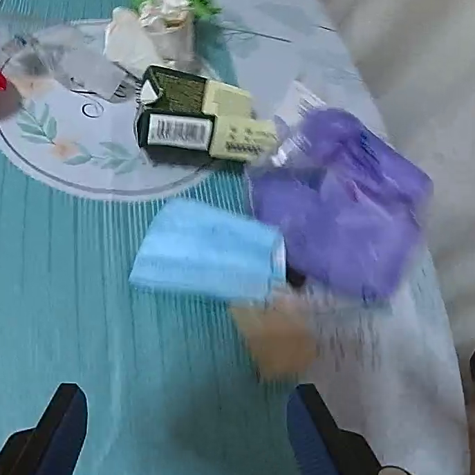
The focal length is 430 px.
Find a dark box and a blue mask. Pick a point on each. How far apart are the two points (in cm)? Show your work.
Dark box: at (184, 124), depth ~ 26.4 cm
Blue mask: at (211, 255), depth ~ 25.8 cm
Difference across the image ~ 8.8 cm
Depth difference = 26.4 - 25.8 = 0.6 cm
Total distance = sqrt(difference across the image**2 + depth difference**2) = sqrt(8.8**2 + 0.6**2) = 8.8 cm
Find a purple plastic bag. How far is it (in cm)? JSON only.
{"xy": [343, 207], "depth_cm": 29.8}
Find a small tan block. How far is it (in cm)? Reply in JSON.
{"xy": [277, 341], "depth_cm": 25.7}
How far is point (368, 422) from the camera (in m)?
0.288
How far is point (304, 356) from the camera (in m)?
0.261
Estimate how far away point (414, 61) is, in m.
0.392
